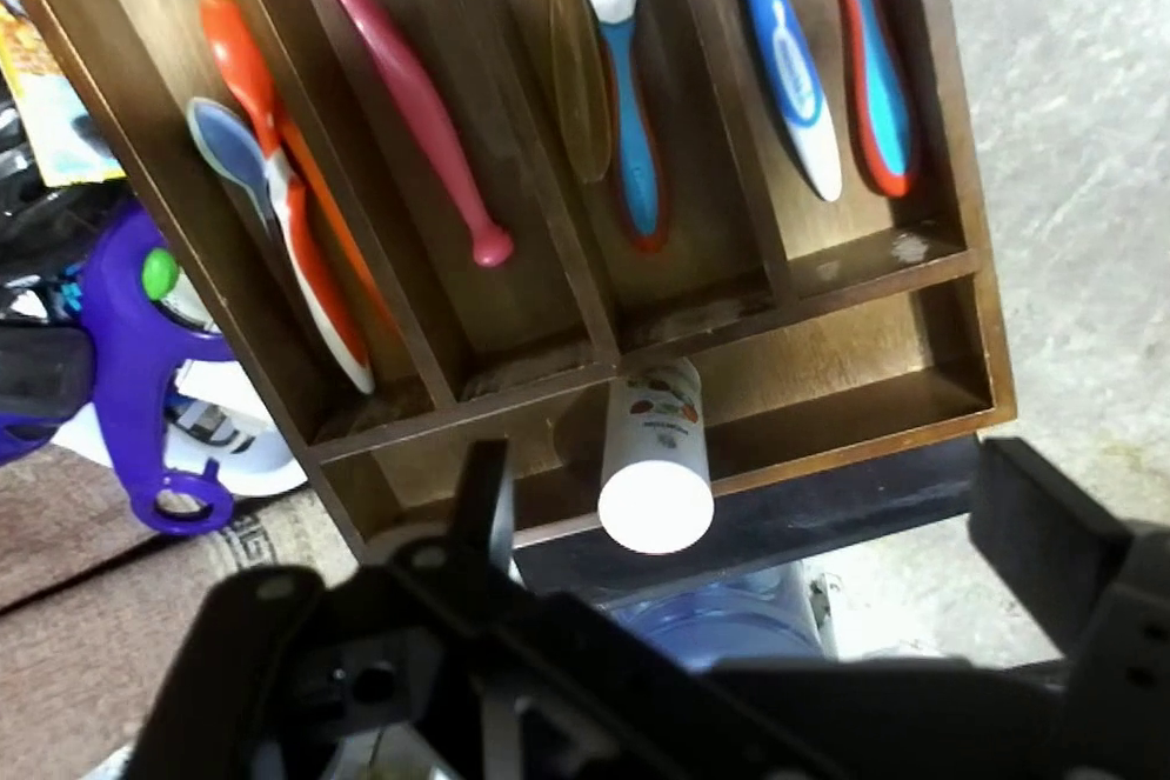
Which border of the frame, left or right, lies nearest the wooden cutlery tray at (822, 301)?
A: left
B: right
B

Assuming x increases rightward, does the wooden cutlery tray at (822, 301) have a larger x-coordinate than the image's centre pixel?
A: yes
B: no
A

